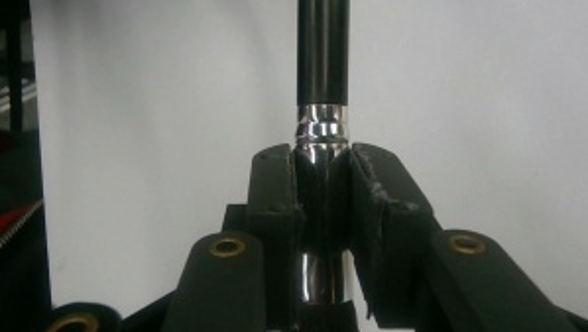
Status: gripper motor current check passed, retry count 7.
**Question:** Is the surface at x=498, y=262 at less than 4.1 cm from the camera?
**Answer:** no

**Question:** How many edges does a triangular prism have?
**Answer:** A triangular prism has nine edges.

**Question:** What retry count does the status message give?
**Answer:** The retry count is 7.

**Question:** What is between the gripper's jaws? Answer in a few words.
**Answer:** A shiny metal part of a rod

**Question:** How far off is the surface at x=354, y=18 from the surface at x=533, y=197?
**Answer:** about 13.3 cm

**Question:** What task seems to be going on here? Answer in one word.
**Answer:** Grasping

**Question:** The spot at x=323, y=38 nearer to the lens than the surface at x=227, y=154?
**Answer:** yes

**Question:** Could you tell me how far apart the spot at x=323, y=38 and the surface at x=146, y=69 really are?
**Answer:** about 20.0 cm

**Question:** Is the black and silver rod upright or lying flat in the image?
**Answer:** The rod looks upright in the image.

